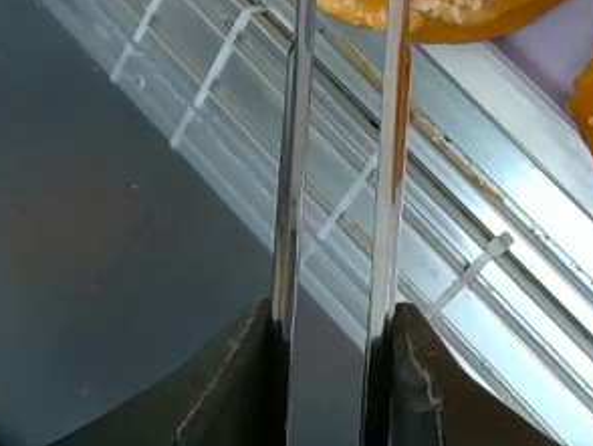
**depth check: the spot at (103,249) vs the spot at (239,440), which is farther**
The spot at (103,249)

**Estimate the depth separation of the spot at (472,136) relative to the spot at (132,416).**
25.7 cm

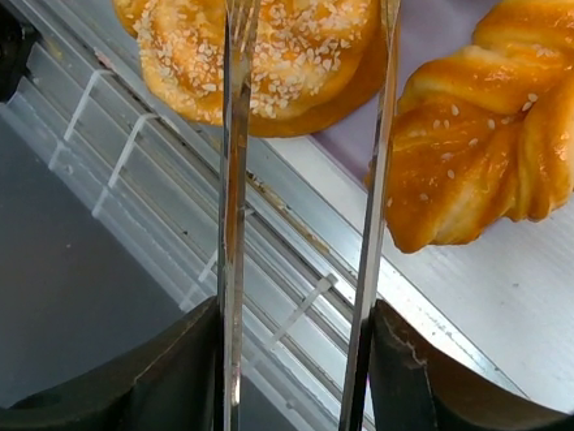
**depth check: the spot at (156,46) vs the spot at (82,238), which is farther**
The spot at (82,238)

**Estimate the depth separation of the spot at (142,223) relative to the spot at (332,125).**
9.4 cm

